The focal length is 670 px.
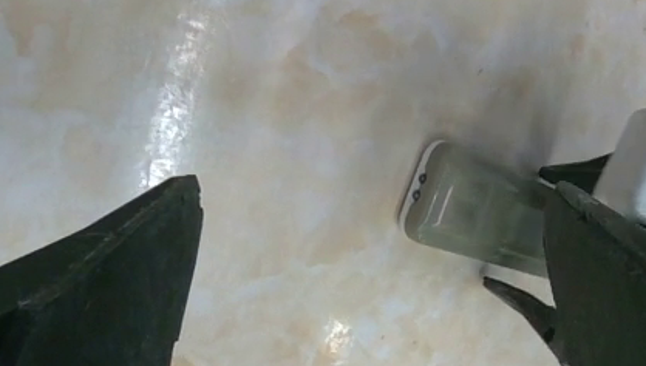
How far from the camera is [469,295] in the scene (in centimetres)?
36.8

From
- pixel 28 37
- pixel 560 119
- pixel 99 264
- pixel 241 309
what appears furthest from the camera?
pixel 560 119

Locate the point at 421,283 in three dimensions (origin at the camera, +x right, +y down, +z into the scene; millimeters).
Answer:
(50, 50, 342)

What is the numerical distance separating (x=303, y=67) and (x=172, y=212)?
14.3 centimetres

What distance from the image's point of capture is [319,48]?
268 millimetres

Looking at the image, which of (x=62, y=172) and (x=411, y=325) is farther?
(x=411, y=325)

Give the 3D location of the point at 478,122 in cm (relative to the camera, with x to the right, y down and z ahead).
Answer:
(7.9, -3.1, 33.4)

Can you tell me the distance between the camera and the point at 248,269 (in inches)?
11.02

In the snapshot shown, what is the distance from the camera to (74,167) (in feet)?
0.749

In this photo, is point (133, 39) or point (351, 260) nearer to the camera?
point (133, 39)

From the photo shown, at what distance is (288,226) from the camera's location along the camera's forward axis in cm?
28.5

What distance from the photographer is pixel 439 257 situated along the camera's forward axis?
345 mm

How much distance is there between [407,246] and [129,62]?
6.48 inches

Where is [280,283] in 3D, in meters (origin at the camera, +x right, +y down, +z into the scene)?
(-0.017, 0.042, 0.292)

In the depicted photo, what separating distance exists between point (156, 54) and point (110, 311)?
0.468 feet

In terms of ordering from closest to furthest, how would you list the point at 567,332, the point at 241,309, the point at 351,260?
the point at 567,332 < the point at 241,309 < the point at 351,260

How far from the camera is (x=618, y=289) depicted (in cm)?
10.2

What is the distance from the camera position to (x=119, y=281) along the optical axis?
11.0 cm

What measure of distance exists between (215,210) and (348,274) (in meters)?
0.078

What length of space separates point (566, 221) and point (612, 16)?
0.962 feet

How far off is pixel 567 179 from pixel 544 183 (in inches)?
0.91

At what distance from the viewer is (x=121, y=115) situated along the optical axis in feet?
0.759

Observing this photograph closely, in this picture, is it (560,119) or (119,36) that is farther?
(560,119)
